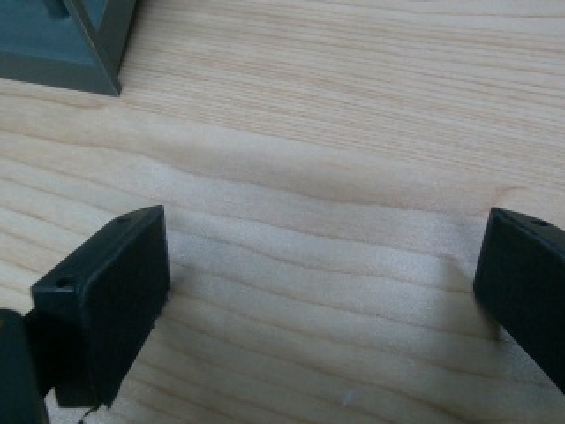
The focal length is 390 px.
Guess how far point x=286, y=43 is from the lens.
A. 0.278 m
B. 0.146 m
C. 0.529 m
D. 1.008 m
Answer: B.
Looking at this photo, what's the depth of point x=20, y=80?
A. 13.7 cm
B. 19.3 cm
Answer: A.
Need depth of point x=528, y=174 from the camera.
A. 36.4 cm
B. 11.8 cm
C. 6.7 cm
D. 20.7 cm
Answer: B.
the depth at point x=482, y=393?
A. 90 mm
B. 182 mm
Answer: A.
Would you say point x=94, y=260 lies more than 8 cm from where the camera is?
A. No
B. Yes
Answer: A.
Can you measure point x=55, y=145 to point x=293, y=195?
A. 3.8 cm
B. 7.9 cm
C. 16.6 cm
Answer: B.
